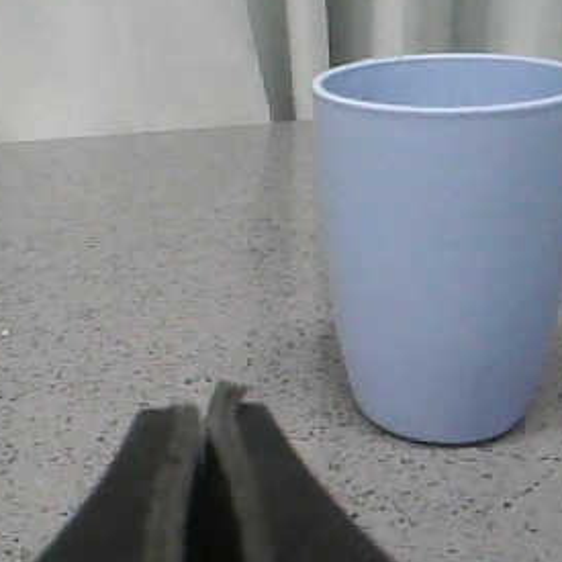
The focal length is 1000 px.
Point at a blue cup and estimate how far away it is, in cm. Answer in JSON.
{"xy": [450, 244], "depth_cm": 26.6}
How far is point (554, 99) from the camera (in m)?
0.25
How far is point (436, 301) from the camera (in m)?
0.28
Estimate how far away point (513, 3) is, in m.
0.70
